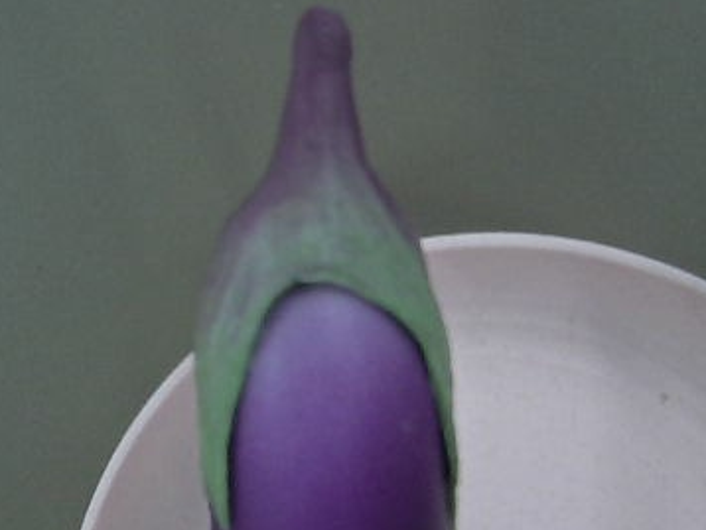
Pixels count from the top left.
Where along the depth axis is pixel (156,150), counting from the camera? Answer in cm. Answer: 24.0 centimetres
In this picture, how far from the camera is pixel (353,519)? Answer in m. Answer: 0.110 metres
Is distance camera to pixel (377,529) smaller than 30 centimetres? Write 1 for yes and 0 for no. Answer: 1
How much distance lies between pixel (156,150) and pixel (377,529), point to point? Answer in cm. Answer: 15.1 centimetres
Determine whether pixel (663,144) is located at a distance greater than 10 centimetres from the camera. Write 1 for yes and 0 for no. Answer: 1
